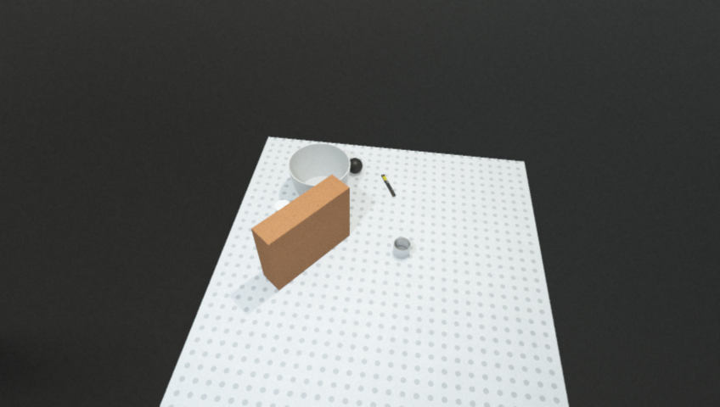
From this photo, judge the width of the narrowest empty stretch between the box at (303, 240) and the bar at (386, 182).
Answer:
15.6 cm
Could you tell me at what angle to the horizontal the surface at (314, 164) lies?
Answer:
76 deg
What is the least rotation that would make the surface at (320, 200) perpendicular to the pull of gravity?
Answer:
1 deg
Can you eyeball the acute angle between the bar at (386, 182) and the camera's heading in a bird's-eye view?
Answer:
21 deg
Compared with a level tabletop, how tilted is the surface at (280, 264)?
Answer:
90 deg
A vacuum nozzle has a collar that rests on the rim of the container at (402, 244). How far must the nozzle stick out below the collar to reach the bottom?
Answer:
2.6 cm
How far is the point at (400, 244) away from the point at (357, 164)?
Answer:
24.2 cm
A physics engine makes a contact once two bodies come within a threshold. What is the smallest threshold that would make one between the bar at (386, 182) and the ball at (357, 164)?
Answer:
5.0 cm
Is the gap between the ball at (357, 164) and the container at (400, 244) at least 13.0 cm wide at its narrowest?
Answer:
yes
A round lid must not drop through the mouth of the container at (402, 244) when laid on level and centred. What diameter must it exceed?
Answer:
3.3 cm
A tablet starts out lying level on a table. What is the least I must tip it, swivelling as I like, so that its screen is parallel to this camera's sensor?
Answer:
41 deg
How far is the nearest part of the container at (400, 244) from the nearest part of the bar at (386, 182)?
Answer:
14.3 cm
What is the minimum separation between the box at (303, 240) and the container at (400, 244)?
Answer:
10.1 cm
